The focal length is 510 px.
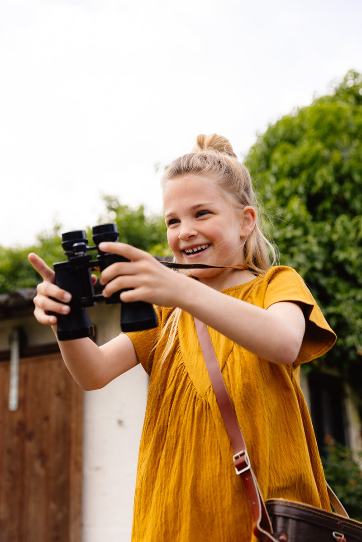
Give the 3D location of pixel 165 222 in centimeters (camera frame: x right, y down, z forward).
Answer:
(-5, -17, 178)

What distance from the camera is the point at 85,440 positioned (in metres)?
5.02

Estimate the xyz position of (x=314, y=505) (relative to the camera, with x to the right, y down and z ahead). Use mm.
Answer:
(380, 669, 1462)

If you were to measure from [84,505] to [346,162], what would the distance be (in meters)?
5.45

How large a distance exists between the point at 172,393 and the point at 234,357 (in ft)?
0.74

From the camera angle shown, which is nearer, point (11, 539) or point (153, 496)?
point (153, 496)

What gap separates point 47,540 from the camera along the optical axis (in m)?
4.90

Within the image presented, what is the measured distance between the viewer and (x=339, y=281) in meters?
6.27

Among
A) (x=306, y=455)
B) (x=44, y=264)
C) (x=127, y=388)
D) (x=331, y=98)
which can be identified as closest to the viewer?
(x=44, y=264)

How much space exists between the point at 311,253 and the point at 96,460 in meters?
3.36

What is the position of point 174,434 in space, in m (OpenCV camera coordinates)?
(-0.02, 0.48, 1.51)

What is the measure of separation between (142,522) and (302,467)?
1.61ft

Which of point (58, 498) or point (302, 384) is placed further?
point (302, 384)

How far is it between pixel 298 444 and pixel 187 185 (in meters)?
0.87

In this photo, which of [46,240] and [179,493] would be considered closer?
[179,493]

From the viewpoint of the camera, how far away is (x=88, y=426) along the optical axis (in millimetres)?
5039

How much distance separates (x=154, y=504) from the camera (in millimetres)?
1459

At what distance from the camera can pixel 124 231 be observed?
45.1 ft

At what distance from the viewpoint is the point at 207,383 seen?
4.91ft

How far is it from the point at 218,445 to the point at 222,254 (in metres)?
0.60

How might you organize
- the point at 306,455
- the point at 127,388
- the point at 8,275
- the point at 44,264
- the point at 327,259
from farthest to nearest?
1. the point at 8,275
2. the point at 327,259
3. the point at 127,388
4. the point at 306,455
5. the point at 44,264

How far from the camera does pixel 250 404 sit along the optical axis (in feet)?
4.75

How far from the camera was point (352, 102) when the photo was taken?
31.3ft
